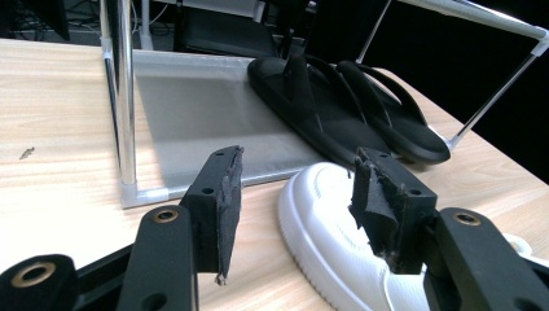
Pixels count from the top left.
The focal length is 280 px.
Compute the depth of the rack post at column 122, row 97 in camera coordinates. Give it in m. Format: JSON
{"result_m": 0.163}
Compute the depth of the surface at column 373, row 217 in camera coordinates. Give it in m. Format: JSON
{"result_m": 0.086}
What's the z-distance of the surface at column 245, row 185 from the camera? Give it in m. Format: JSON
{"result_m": 0.275}
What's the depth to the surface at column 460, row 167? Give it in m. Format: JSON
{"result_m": 0.429}
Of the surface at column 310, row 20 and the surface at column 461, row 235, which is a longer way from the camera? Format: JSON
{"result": "surface at column 310, row 20"}
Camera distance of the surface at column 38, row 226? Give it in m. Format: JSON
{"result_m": 0.195}
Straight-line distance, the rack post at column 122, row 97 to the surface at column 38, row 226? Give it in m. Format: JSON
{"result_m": 0.118}
